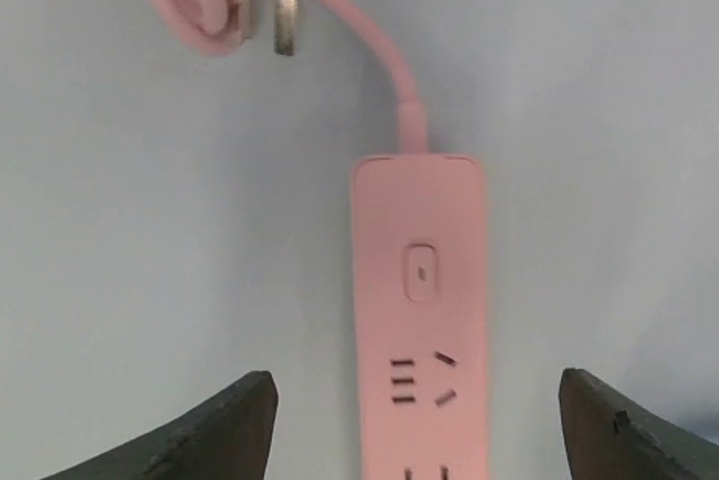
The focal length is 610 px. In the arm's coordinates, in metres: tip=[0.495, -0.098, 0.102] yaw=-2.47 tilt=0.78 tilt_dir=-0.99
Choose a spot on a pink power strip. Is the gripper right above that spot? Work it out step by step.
Pink power strip: at (419, 205)
Where the gripper would land: (401, 346)
Offset right in the picture ≈ 0.006 m
Offset up in the picture ≈ 0.048 m
Picture right, in the arm's axes = (cos(yaw), sin(yaw)) = (cos(-2.47), sin(-2.47)) = (-0.783, -0.622)
Picture up, in the arm's axes = (-sin(yaw), cos(yaw)) = (0.622, -0.783)
Move = offset right · picture right + offset up · picture up = 0.006 · (-0.783, -0.622) + 0.048 · (0.622, -0.783) = (0.025, -0.041) m
Goal = tip + move = (0.495, -0.098) + (0.025, -0.041) = (0.520, -0.139) m
Length of the move = √(0.025² + (-0.041)²) = 0.048 m
Lined up (within 0.02 m)? 0.048 ≥ 0.02, so no
